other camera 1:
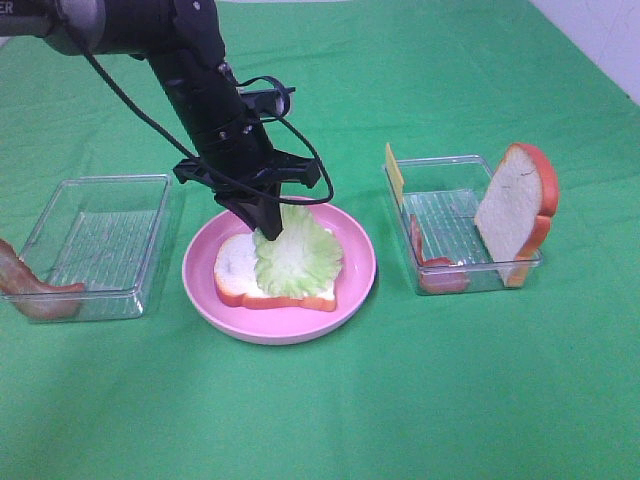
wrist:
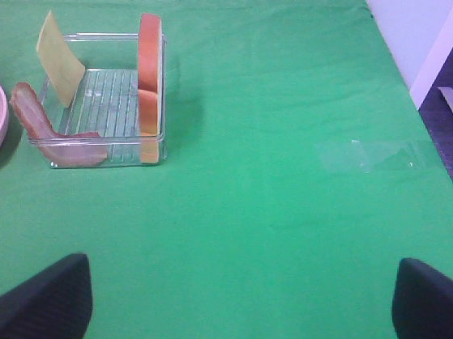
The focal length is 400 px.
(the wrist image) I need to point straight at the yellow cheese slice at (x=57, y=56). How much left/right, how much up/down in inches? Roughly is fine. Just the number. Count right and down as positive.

-8, -1

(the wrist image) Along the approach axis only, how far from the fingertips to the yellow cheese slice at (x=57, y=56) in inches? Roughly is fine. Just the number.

15

